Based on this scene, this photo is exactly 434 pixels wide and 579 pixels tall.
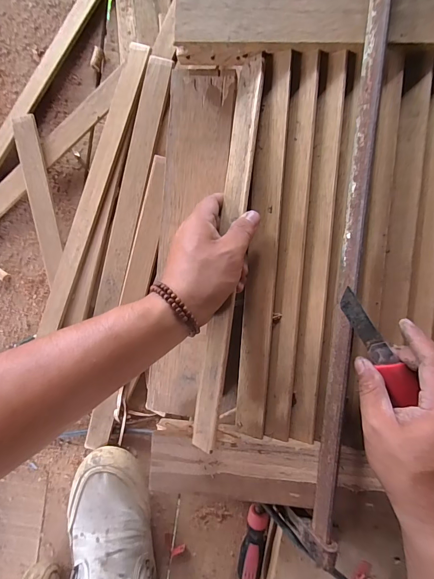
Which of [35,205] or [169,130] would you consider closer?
[169,130]

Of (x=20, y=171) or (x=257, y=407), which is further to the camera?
(x=20, y=171)

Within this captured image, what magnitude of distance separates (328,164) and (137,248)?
0.781ft

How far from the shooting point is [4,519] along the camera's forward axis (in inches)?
18.56

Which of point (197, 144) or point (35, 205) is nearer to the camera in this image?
point (197, 144)

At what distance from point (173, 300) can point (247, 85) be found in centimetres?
22.6

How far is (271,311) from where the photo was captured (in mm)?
330

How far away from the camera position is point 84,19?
427 mm

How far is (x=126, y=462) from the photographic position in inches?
16.76

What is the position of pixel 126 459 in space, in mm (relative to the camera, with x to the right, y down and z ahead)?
(-118, 223, 428)

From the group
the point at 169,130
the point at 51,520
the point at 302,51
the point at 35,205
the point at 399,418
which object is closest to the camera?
the point at 399,418

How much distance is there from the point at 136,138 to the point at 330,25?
0.23 meters

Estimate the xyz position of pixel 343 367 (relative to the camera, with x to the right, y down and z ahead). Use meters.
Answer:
(0.116, 0.071, 0.299)

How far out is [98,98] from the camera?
41.4 centimetres

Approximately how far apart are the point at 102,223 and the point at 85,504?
365 millimetres

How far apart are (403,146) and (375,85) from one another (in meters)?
0.06

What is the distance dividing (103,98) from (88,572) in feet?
1.96

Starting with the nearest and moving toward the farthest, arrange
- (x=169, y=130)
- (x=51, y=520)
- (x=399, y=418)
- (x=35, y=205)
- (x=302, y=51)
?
(x=399, y=418), (x=302, y=51), (x=169, y=130), (x=35, y=205), (x=51, y=520)

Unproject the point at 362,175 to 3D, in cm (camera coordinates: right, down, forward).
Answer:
(12.8, -10.0, 28.9)

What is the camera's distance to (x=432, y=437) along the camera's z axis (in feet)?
0.76

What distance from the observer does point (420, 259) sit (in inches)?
12.45

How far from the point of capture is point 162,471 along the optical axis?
33.7 centimetres

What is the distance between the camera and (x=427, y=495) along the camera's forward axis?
0.23 meters
